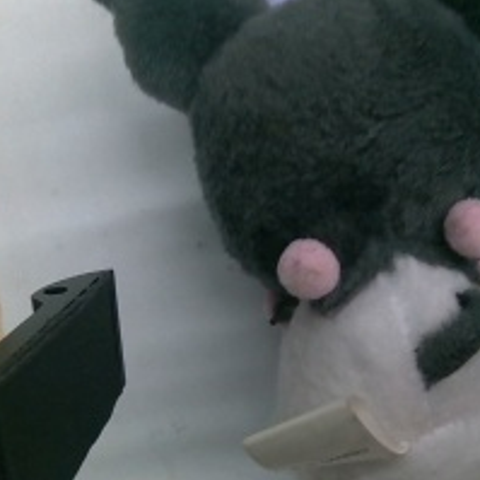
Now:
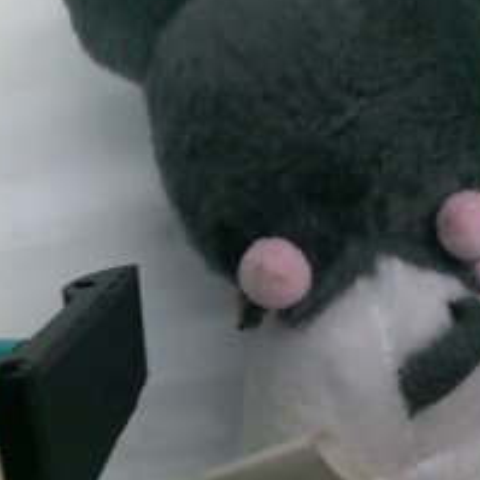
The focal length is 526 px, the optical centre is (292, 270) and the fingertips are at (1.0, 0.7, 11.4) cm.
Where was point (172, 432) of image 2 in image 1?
[200, 426]
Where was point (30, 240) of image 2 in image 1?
[72, 251]
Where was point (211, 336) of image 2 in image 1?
[239, 335]
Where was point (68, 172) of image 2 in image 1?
[110, 190]
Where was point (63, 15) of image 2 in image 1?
[118, 53]
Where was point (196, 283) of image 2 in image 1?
[227, 287]
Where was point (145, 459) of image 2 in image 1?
[175, 453]
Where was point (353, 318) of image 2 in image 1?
[376, 307]
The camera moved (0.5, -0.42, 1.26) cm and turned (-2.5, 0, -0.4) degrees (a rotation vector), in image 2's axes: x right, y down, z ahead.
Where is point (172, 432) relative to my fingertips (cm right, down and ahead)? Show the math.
Match in image 1: (200, 426)
Lens distortion: small
Without the rotation = (200, 426) rotated by (2.5, 0, 0.4) degrees = (200, 401)
Disparity in y = 401 − 432 = -31 px
Pixels from centre = 401 − 270 = 131 px
Depth = (focal length × move down − pixels from centre × move ahead) / disparity = (526 × (-0.42) − 131 × 1.26) / (-31) = (-220.92 − 165.06) / (-31) = -385.98 / (-31) = 12.5 cm
Right of the camera = (x − centre x) × depth / focal length = (172 − 292) × 12.5 / 526 = -2.9 cm
Down from the camera = (y − centre y) × depth / focal length = (432 − 270) × 12.5 / 526 = 3.8 cm
Offset = (right, down, depth) − fingertips = (-2.9, 3.8, 12.5) − (1.0, 0.7, 11.4) = (-3.9, 3.1, 1.1) cm
Between the fingers? no
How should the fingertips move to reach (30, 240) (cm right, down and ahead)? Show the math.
Match in image 1: (72, 251)
Lens distortion: small
Without the rotation = (72, 251) rotated by (2.5, 0, 0.4) degrees = (72, 226)
Disparity in x = 72 − 30 = 42 px
Pixels from centre = 72 − 292 = -220 px
Depth = (focal length × move right − pixels from centre × move ahead) / disparity = (526 × 0.5 − (-220) × 1.26) / 42 = (263 − (-277.2)) / 42 = 540.2 / 42 = 12.9 cm
Right of the camera = (x − centre x) × depth / focal length = (30 − 292) × 12.9 / 526 = -6.4 cm
Down from the camera = (y − centre y) × depth / focal length = (240 − 270) × 12.9 / 526 = -0.7 cm
Offset = (right, down, depth) − fingertips = (-6.4, -0.7, 12.9) − (1.0, 0.7, 11.4) = (-7.4, -1.4, 1.5) cm
Between the fingers? no
